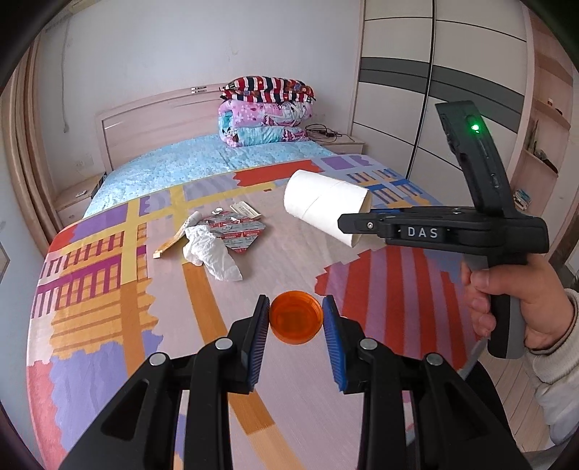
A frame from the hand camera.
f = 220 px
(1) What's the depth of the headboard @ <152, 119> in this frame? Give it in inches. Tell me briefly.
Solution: It's about 49.4 in away.
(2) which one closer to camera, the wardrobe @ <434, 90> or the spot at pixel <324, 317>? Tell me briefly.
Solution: The spot at pixel <324, 317> is closer.
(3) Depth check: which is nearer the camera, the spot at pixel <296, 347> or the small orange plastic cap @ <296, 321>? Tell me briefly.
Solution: The small orange plastic cap @ <296, 321> is in front.
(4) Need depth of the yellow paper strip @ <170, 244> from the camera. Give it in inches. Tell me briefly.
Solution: Approximately 10.1 in.
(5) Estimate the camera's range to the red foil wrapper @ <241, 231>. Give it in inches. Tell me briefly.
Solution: The camera is 10.9 in from the red foil wrapper @ <241, 231>.
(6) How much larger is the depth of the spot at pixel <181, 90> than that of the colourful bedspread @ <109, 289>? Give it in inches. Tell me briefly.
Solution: By about 40.4 in.
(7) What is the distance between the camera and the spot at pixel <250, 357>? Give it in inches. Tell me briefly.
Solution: Approximately 2.9 in.
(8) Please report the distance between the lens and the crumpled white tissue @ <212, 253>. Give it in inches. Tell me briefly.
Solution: Estimated at 8.9 in.
